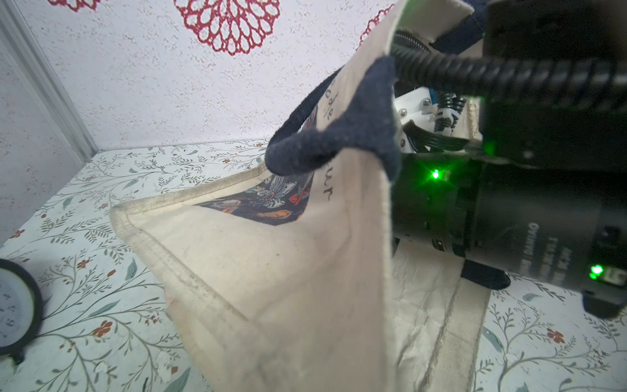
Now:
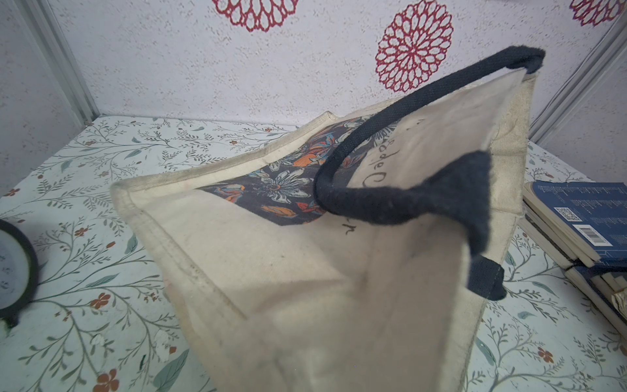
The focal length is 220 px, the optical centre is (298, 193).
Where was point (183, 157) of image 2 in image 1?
[178, 181]
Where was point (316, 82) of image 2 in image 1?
[301, 94]
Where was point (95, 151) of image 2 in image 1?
[95, 186]
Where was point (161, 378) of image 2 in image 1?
out of view
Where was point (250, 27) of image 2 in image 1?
[232, 52]
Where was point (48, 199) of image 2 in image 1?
[51, 236]
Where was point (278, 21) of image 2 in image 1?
[258, 42]
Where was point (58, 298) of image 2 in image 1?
[62, 330]
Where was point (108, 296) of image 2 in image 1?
[110, 323]
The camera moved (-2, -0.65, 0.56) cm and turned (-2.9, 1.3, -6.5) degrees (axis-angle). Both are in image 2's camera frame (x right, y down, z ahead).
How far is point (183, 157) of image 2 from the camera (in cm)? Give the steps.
Same point in image 1: (178, 181)
Lens distortion: small
With the camera's turn undone = (178, 181) rotated by (2.9, -1.3, 6.5) degrees = (174, 156)
Parallax in x = 174 - 183 = -9 px, too small to triangulate
Depth by eye ≈ 40.2 cm
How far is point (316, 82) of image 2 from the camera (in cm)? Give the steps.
Same point in image 1: (301, 94)
Lens distortion: small, but non-square pixels can throw off triangulation
Depth by eye ≈ 51.7 cm
